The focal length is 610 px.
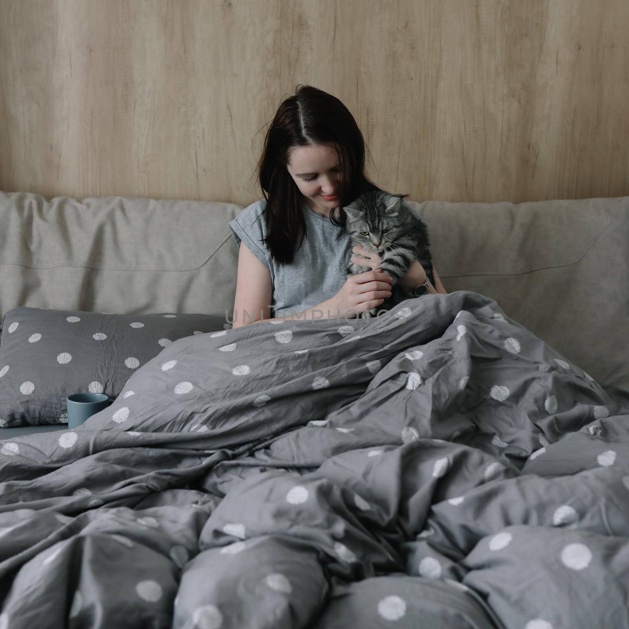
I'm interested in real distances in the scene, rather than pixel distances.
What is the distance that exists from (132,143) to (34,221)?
458mm

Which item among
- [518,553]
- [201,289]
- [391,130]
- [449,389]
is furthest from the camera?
[391,130]

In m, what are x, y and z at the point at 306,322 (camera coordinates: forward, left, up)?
(1.28, 0.02, -0.02)

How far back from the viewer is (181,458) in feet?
3.51

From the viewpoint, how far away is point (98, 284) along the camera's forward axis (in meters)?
1.85

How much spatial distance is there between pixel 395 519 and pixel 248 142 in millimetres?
1609

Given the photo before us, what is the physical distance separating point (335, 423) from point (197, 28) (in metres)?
1.58

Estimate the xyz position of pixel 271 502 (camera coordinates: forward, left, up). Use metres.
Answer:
(0.78, 0.06, -0.24)

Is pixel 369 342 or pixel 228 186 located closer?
pixel 369 342

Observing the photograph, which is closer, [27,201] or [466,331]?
[466,331]

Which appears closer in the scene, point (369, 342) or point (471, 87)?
point (369, 342)

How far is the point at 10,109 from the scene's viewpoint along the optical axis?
2.09 metres

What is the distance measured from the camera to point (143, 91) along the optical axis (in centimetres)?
208

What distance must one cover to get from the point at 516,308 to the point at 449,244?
28cm

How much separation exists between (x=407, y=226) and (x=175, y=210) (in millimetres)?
754

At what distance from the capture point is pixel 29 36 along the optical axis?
205 centimetres

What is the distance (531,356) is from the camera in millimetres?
1196

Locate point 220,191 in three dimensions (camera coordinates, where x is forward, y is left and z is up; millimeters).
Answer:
(2168, 332, 435)

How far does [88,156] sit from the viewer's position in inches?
83.7

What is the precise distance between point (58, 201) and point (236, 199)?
58 centimetres

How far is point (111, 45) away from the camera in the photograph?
6.73 ft

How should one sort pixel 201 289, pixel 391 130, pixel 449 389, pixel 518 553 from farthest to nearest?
pixel 391 130 > pixel 201 289 > pixel 449 389 > pixel 518 553

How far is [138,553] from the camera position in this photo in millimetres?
720
